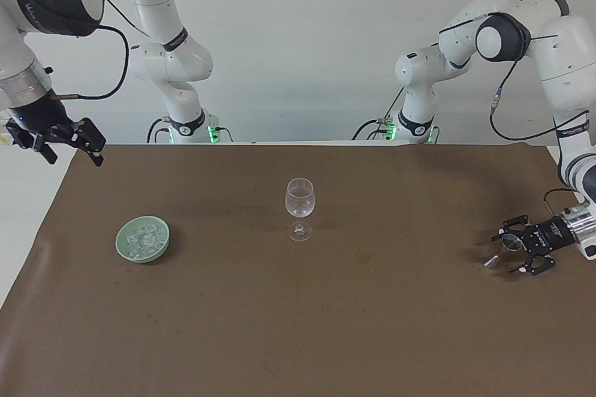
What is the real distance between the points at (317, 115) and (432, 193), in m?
0.98
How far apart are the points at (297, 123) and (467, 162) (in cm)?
99.6
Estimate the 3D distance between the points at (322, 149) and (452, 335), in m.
0.69
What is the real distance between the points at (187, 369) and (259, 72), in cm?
133.7
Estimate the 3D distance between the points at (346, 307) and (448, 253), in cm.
32.9
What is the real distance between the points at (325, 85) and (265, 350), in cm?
133.5
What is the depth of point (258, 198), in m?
1.11
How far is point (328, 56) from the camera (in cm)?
165.9
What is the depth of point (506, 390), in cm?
81.0
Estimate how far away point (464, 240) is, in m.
1.03
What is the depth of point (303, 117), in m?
1.94
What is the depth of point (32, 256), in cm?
97.8
